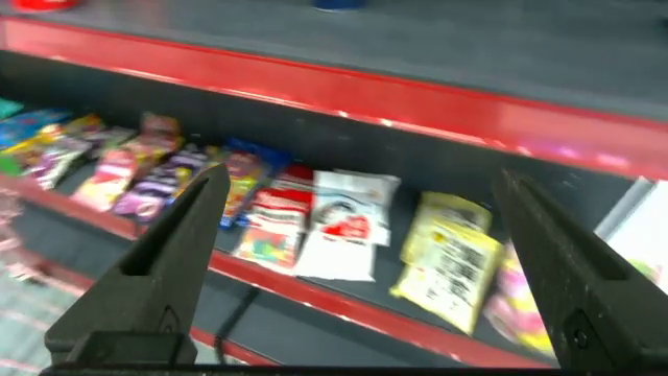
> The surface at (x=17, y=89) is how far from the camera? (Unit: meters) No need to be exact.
1.11 m.
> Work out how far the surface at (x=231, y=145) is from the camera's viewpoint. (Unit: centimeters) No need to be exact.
84 cm.
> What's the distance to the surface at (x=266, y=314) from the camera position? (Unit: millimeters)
979 mm.
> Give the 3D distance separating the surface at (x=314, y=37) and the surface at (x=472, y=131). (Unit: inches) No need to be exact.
7 in.
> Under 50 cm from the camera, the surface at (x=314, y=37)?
Yep.
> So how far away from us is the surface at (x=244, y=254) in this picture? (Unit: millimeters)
655 mm.
